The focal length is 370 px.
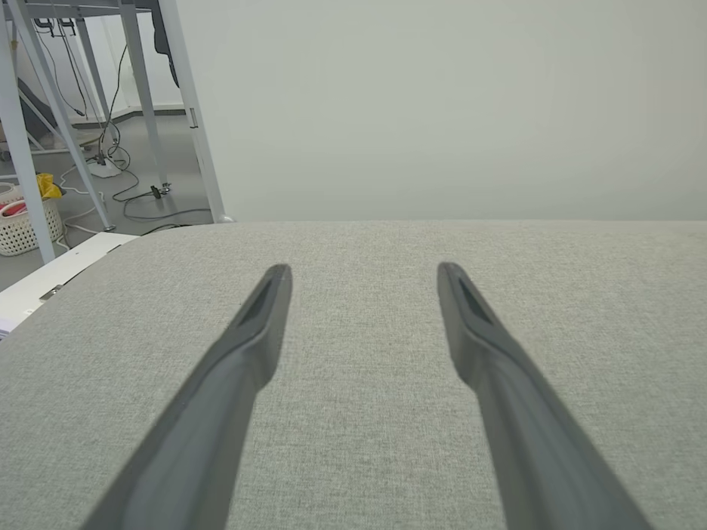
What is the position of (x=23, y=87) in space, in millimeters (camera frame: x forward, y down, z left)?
(2014, -1047, 1947)

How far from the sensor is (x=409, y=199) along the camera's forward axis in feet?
2.228

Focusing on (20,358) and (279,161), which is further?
(279,161)

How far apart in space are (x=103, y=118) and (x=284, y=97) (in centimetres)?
234.5

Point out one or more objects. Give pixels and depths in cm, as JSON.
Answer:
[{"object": "laundry basket", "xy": [10, 220], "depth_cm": 111.9}]

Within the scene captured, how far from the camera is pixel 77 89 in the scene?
2.121 meters

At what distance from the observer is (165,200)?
1.489 metres

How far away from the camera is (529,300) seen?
12.05 inches

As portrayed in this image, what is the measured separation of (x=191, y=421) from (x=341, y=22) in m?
0.612

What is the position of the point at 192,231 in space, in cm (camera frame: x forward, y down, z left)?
(47.2, -4.5, 20.9)

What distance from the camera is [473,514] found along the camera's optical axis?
185mm

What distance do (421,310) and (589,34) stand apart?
0.500 m

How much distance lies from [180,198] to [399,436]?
5.032ft

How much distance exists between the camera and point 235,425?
0.225 feet

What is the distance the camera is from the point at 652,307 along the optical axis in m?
0.292

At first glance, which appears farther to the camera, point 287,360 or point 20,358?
point 20,358

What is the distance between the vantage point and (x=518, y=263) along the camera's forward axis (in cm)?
35.4

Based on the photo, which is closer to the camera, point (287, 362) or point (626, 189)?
point (287, 362)
